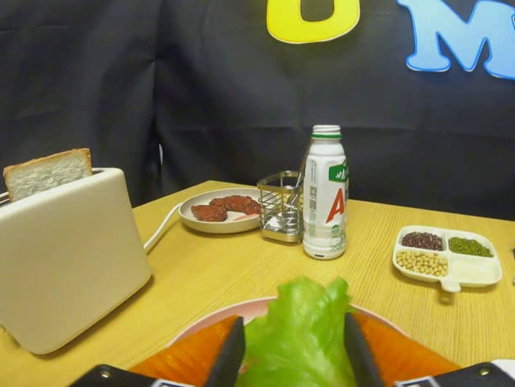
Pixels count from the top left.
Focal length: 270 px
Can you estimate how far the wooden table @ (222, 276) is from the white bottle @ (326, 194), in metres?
about 0.177 metres
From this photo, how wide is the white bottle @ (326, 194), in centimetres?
about 5.7 centimetres
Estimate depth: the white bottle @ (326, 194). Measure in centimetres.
about 33.1 centimetres
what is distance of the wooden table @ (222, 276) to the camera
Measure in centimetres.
about 32.9 centimetres
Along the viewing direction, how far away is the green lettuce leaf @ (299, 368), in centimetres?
about 11.3 centimetres
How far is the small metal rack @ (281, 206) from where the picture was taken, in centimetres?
about 40.1 centimetres
